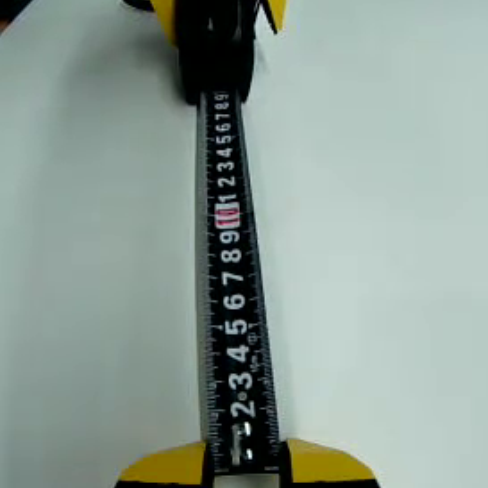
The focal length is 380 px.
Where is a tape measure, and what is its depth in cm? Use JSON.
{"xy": [240, 413], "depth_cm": 11.8}
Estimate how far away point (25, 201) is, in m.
0.185
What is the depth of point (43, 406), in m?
0.133
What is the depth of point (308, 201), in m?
0.181
